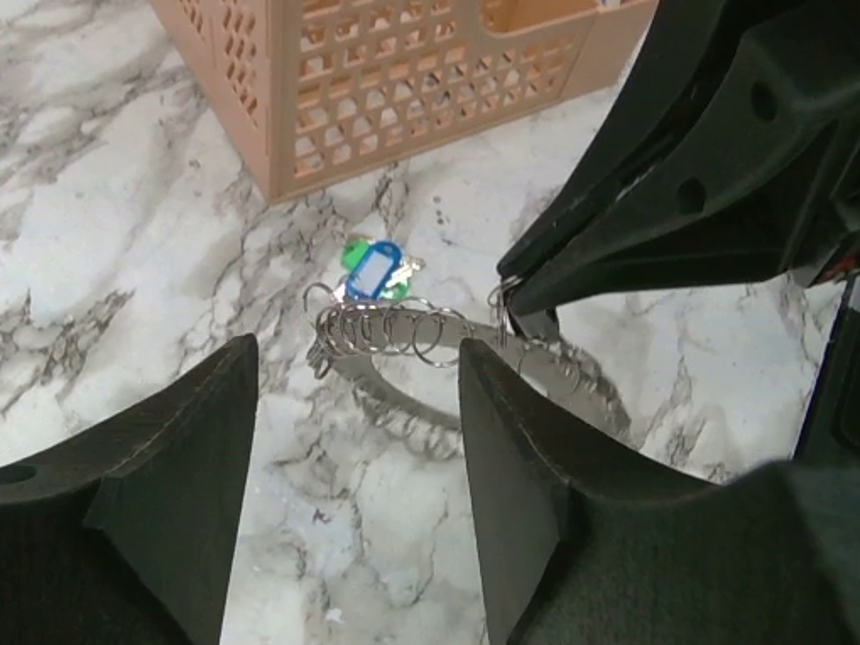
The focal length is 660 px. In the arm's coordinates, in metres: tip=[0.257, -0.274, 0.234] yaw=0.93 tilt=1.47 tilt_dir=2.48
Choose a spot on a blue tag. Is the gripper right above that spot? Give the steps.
Blue tag: pixel (379, 262)
Going straight down, the gripper lands at: (314, 553)
Error right in the picture ≈ 0.030 m
Error up in the picture ≈ 0.170 m
Picture right, in the arm's axes = (cos(yaw), sin(yaw)) = (cos(0.93), sin(0.93)) = (0.598, 0.802)
Picture up, in the arm's axes = (-sin(yaw), cos(yaw)) = (-0.802, 0.598)
Move = error right × picture right + error up × picture up = 0.030 × (0.598, 0.802) + 0.170 × (-0.802, 0.598) = (-0.118, 0.126) m
Target = tip + move = (0.257, -0.274) + (-0.118, 0.126) = (0.139, -0.148) m
Length of the move = √((-0.118)² + 0.126²) = 0.173 m
Lined up (within 0.02 m)? 0.173 ≥ 0.02, so no
